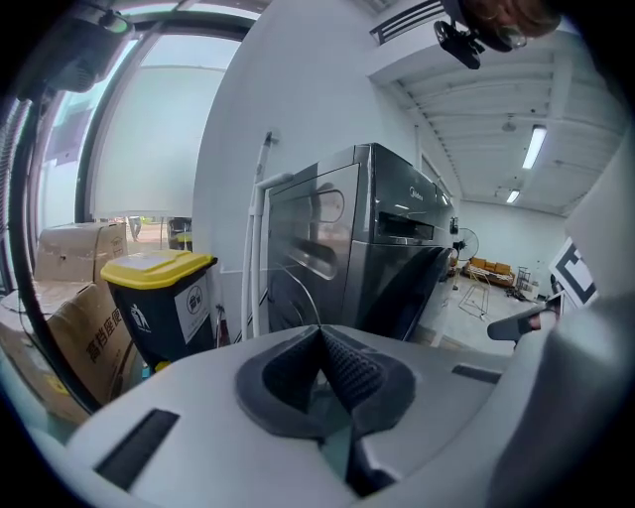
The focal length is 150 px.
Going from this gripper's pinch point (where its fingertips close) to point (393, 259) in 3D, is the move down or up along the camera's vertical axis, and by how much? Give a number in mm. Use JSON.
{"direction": "up", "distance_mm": 45}

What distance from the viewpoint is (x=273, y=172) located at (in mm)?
764

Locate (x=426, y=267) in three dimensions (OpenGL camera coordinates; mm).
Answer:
(228, -29, -271)

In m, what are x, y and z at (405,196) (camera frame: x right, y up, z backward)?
(0.134, 0.086, -0.199)

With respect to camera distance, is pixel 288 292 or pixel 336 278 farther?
pixel 288 292

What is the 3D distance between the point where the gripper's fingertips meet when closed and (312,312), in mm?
203

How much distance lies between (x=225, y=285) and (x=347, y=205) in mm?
614

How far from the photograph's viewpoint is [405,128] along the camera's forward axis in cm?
142.7

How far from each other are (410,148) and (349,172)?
221.3cm

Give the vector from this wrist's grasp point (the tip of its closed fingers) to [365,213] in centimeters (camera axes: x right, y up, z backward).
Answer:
(5.3, 10.3, -6.8)

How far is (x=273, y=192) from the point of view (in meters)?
0.505

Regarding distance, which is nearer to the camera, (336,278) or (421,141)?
(336,278)

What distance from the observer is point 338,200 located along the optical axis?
0.215 meters

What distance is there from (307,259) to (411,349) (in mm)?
257

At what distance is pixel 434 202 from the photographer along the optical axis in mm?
257

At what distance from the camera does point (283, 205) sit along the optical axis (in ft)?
1.384

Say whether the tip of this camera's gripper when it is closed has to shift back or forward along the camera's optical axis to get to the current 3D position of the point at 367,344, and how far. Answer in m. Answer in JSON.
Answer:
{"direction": "back", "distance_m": 0.032}

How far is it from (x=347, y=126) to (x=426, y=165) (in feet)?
7.875

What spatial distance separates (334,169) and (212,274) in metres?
0.770

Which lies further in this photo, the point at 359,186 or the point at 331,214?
the point at 331,214

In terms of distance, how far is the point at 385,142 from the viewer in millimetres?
1235

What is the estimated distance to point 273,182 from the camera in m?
0.275

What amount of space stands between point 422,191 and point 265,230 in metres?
0.667

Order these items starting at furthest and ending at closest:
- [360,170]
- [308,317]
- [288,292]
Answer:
[288,292]
[308,317]
[360,170]

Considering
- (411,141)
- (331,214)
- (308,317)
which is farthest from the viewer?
(411,141)

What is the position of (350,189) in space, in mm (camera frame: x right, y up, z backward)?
(47, 89, -194)

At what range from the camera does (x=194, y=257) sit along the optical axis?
546mm
